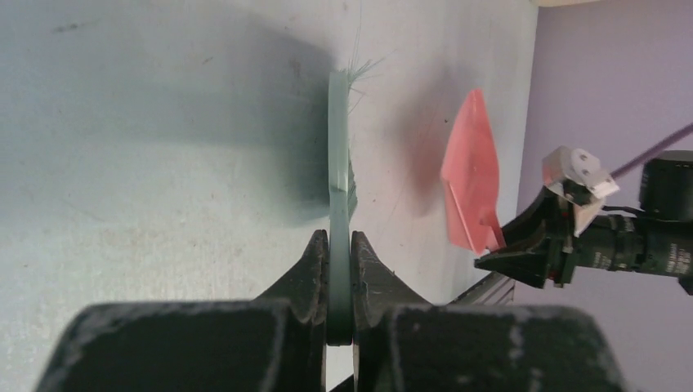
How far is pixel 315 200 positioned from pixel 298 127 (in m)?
0.056

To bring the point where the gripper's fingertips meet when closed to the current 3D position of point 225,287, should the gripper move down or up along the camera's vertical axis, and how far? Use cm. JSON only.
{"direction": "down", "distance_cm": 3.8}

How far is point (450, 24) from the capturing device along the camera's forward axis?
1.304 ft

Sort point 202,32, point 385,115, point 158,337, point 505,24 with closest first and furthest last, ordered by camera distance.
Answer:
point 158,337 → point 202,32 → point 385,115 → point 505,24

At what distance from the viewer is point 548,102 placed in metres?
0.688

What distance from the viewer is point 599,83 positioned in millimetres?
636

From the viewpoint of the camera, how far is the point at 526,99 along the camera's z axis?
2.208ft

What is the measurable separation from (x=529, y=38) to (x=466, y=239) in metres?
0.488

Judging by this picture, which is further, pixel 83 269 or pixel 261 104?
pixel 261 104

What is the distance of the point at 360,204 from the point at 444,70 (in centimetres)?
20.3

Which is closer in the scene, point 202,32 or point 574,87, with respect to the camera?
point 202,32

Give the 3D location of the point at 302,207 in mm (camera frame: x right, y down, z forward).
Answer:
(-33, 7, 257)

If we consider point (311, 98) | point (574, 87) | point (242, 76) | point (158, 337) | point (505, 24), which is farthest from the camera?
point (574, 87)

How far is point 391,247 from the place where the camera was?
36.0 centimetres

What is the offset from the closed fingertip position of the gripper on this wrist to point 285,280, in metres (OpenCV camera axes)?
(-0.015, 0.004, -0.058)

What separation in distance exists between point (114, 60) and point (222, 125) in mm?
59

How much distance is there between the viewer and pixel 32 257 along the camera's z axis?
143mm

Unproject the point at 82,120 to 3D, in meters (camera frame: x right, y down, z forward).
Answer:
(-0.115, -0.033, 0.150)

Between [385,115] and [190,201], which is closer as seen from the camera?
[190,201]

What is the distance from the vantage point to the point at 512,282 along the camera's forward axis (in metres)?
0.767

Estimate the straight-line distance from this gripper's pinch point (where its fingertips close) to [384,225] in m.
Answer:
0.198

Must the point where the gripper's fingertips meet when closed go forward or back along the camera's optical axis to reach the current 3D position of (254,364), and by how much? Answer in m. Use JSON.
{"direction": "back", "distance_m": 0.116}

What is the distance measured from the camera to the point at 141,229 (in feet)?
0.570

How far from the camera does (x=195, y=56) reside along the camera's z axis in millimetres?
183

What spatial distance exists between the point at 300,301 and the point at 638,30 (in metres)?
0.790

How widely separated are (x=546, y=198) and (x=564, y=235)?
0.048 m

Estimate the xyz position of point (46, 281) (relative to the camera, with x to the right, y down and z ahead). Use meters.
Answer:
(-0.128, 0.036, 0.147)
